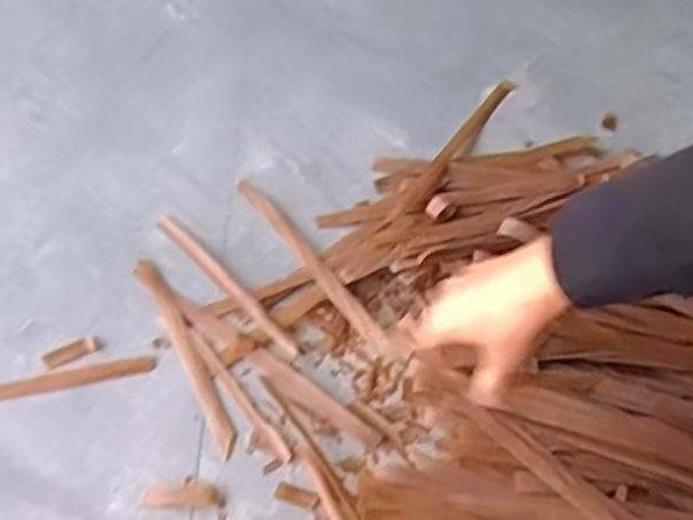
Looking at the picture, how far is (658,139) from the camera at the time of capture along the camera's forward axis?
3.043 feet

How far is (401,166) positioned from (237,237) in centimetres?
20.5

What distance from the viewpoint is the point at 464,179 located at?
0.855 metres

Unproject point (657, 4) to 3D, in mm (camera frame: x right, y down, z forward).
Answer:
(410, -338, 1049)

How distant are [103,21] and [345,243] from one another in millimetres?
455

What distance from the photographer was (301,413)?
72.7 centimetres

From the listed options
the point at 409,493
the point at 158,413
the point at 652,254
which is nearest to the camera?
the point at 652,254

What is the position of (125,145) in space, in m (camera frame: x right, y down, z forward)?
(-0.252, -0.130, 0.890)

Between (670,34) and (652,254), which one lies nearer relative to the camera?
(652,254)

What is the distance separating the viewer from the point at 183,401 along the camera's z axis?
2.381 feet

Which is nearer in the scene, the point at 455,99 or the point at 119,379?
the point at 119,379

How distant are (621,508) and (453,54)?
602 mm

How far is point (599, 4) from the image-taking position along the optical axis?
1058 millimetres

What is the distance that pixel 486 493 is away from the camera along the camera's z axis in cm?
64.4

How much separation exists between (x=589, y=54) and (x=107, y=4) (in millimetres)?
620

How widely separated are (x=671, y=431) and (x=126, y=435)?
0.467 m

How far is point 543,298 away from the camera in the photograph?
0.431m

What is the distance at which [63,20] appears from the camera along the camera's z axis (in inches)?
38.90

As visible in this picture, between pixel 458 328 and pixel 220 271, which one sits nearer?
pixel 458 328

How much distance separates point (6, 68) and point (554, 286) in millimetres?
778

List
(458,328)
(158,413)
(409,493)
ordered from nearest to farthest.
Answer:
(458,328), (409,493), (158,413)

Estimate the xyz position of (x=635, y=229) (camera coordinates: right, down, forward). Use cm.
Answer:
(13.8, -1.5, 38.2)

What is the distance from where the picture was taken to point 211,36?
3.251 feet
